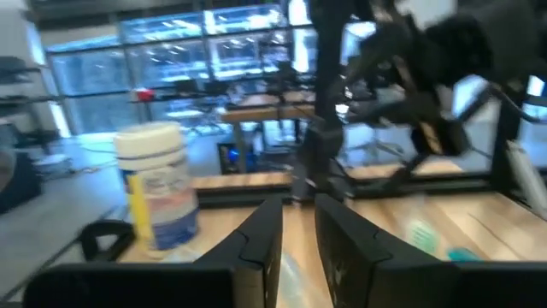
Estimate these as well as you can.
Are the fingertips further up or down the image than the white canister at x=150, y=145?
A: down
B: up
A
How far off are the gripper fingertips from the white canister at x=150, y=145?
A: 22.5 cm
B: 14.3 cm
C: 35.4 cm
C
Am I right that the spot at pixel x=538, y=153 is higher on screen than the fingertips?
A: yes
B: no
A
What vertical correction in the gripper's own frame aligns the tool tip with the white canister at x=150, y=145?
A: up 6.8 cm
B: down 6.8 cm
B
